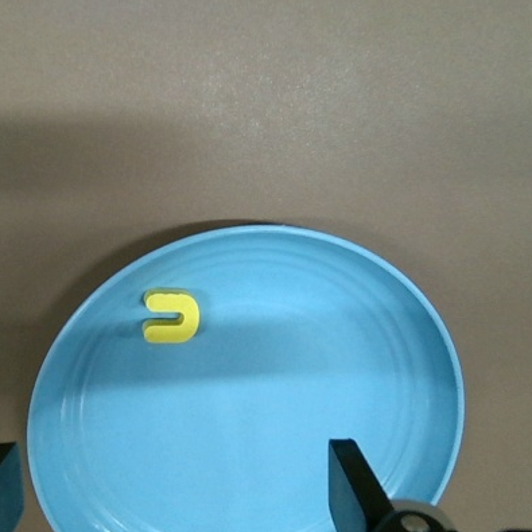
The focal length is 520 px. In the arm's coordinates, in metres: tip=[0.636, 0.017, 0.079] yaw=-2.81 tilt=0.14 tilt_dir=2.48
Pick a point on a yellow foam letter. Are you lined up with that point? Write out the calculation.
Yellow foam letter: at (190, 317)
Where the gripper would land: (171, 349)
Error right in the picture ≈ 0.009 m
Error up in the picture ≈ 0.017 m
Picture right, in the arm's axes = (cos(yaw), sin(yaw)) = (cos(-2.81), sin(-2.81)) = (-0.946, -0.326)
Picture up, in the arm's axes = (-sin(yaw), cos(yaw)) = (0.326, -0.946)
Move = error right × picture right + error up × picture up = 0.009 × (-0.946, -0.326) + 0.017 × (0.326, -0.946) = (-0.003, -0.019) m
Goal = tip + move = (0.636, 0.017) + (-0.003, -0.019) = (0.633, -0.002) m
Length of the move = √((-0.003)² + (-0.019)²) = 0.019 m
Lined up (within 0.02 m)? 0.019 < 0.02, so yes
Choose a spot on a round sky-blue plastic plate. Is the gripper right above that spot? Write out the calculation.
Round sky-blue plastic plate: at (315, 391)
Where the gripper would land: (171, 349)
Error right in the picture ≈ 0.068 m
Error up in the picture ≈ -0.026 m
Picture right, in the arm's axes = (cos(yaw), sin(yaw)) = (cos(-2.81), sin(-2.81)) = (-0.946, -0.326)
Picture up, in the arm's axes = (-sin(yaw), cos(yaw)) = (0.326, -0.946)
Move = error right × picture right + error up × picture up = 0.068 × (-0.946, -0.326) + (-0.026) × (0.326, -0.946) = (-0.073, 0.002) m
Goal = tip + move = (0.636, 0.017) + (-0.073, 0.002) = (0.563, 0.019) m
Length of the move = √((-0.073)² + 0.002²) = 0.073 m
Lined up (within 0.02 m)? 0.073 ≥ 0.02, so no
